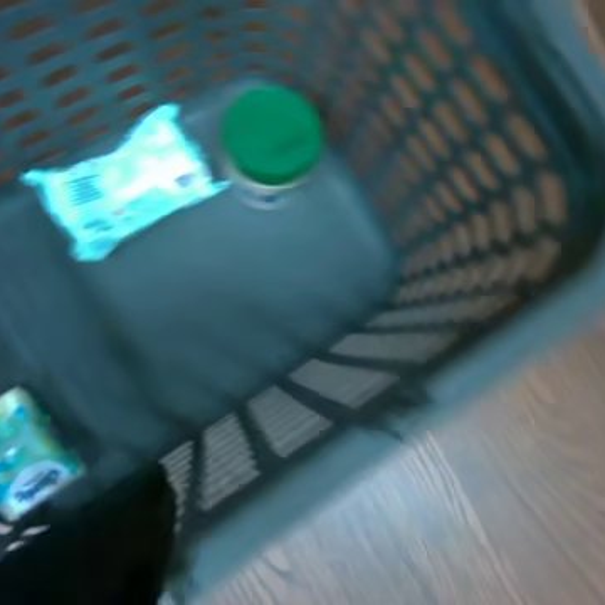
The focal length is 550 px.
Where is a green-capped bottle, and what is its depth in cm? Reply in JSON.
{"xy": [274, 135], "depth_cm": 37.4}
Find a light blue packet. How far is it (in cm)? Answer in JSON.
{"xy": [118, 182], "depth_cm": 39.4}
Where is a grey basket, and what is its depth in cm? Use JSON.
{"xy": [541, 286], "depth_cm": 24.0}
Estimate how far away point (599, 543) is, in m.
0.520
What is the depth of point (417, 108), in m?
0.340
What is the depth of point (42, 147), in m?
0.377
